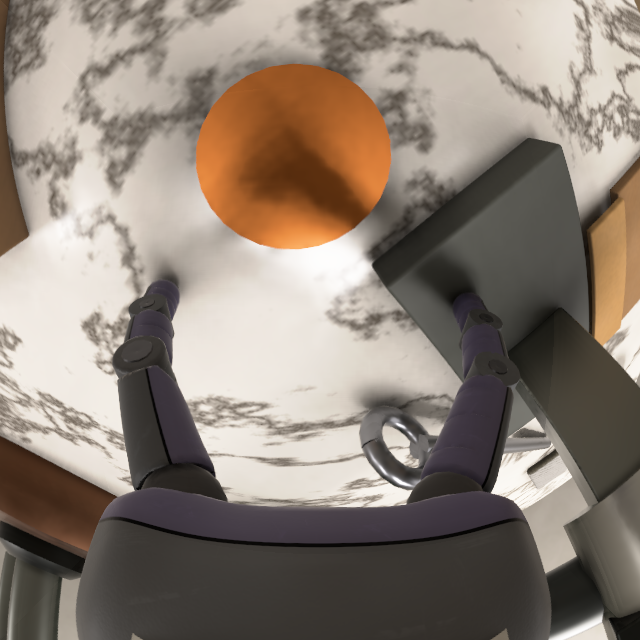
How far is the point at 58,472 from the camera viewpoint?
23.0cm

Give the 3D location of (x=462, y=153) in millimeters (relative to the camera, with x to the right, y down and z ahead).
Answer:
(70, -82, 119)

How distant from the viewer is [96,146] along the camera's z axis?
91 millimetres

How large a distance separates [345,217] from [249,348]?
0.097 m

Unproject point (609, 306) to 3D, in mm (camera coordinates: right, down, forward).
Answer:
(272, -13, 185)

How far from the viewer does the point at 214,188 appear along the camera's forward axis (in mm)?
94

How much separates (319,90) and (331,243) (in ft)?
0.239

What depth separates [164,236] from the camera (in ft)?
0.406

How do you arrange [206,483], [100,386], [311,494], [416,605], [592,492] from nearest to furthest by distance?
[416,605], [206,483], [592,492], [100,386], [311,494]

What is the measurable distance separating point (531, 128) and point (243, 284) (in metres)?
0.181

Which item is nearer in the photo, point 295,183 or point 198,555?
point 198,555

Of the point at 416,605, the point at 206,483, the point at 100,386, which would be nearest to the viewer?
the point at 416,605

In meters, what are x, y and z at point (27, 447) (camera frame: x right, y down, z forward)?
(-0.355, 0.155, 0.212)

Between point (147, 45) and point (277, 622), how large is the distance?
170 millimetres

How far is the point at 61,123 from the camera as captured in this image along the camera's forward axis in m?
0.078

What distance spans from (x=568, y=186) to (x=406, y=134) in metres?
0.092

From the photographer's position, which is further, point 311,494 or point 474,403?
point 311,494

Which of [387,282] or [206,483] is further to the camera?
[387,282]

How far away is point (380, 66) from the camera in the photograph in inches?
3.65

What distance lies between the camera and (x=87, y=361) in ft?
0.515

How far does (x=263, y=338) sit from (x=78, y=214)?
0.123 m

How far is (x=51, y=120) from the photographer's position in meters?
0.075

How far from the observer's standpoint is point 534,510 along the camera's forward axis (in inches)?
73.90
